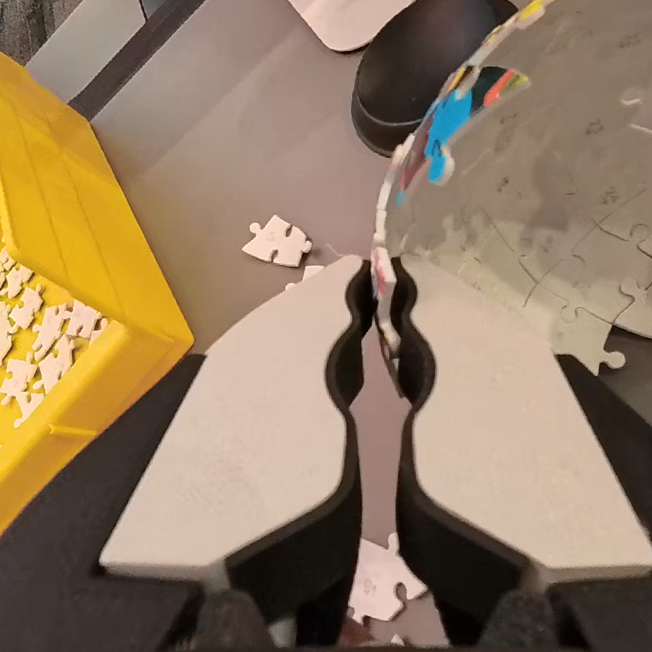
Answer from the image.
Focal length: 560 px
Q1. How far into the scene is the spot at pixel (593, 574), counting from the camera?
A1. 60 mm

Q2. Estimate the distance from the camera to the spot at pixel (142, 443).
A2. 82 mm

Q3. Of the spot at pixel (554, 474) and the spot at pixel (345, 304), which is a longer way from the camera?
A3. The spot at pixel (345, 304)

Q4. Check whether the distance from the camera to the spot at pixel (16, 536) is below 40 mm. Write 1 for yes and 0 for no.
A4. 0

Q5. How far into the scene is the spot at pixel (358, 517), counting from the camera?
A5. 78 mm

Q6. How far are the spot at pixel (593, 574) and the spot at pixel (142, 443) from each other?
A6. 60 mm

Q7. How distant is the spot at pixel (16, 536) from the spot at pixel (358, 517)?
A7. 41 mm

